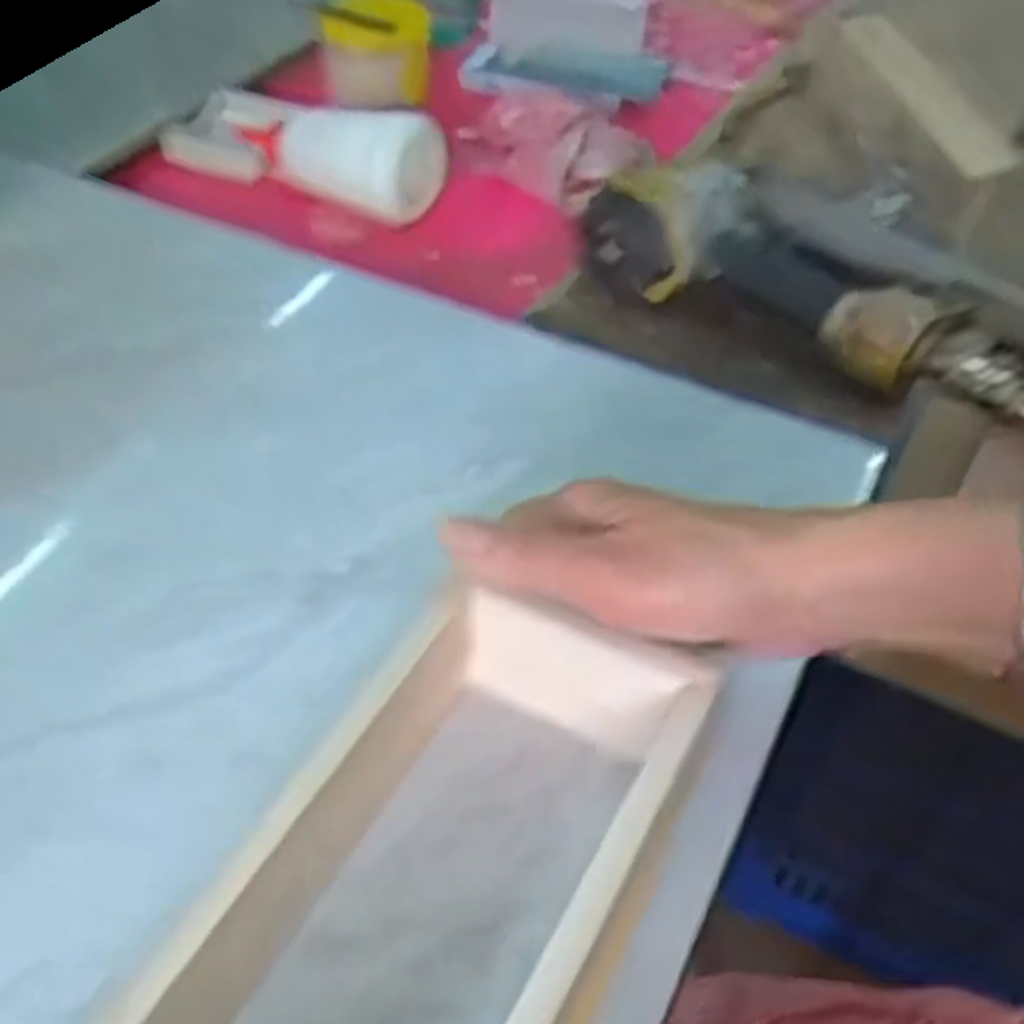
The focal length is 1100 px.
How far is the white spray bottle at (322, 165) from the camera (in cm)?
71.3
